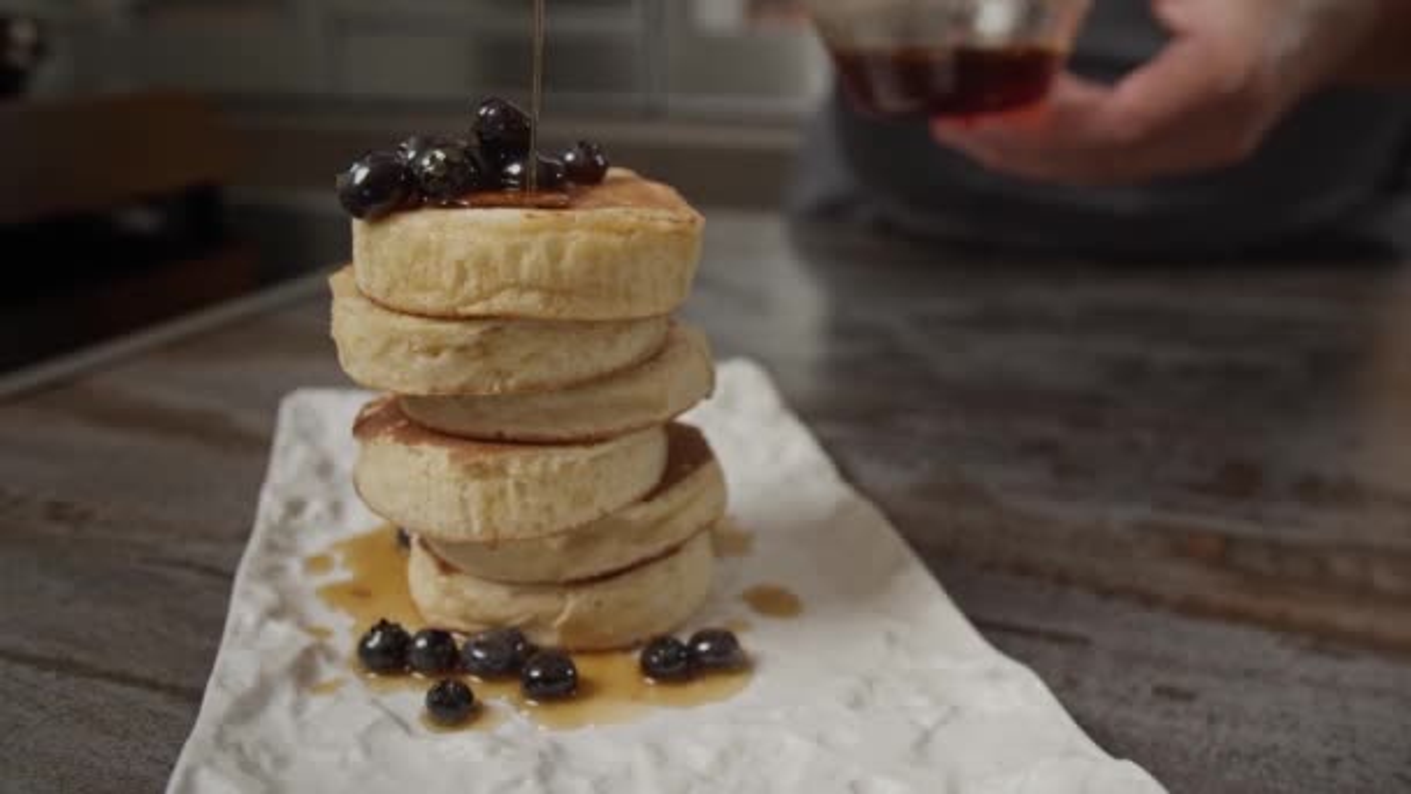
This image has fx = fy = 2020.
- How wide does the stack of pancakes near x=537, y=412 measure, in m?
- 0.096 metres or so.
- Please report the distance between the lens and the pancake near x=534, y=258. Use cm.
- Its depth is about 51.2 centimetres.
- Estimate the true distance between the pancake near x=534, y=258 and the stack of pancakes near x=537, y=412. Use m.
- Roughly 0.045 metres.
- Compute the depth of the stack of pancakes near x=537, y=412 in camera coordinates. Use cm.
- Roughly 53.4 centimetres.
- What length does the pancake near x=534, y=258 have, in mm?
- around 89 millimetres
